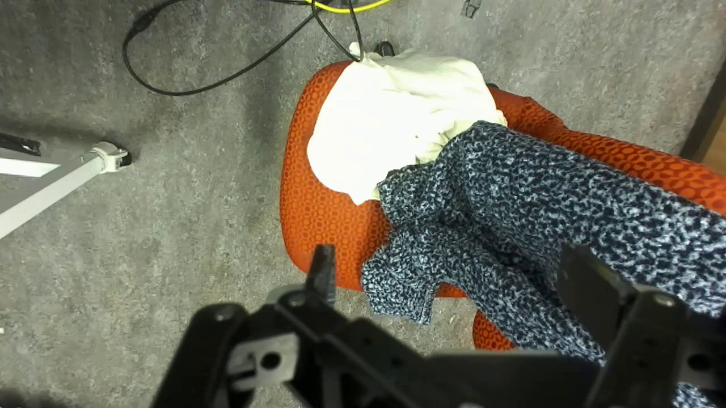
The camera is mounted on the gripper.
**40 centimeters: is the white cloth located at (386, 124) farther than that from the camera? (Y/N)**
Y

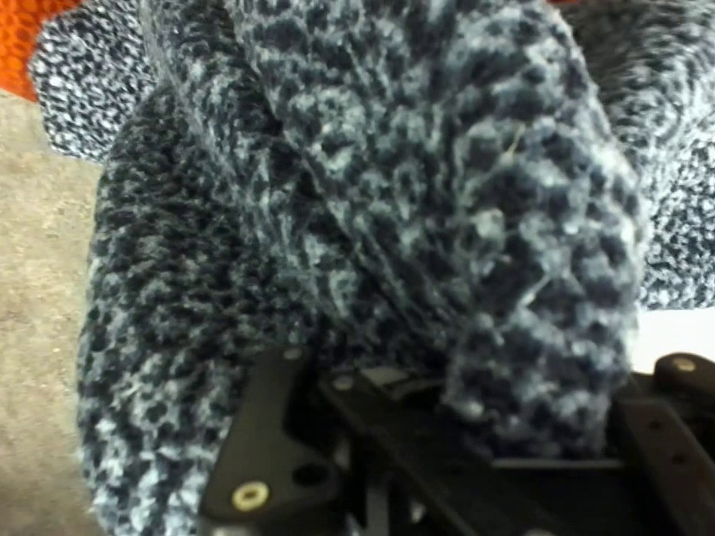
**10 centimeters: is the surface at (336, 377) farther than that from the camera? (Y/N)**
Y

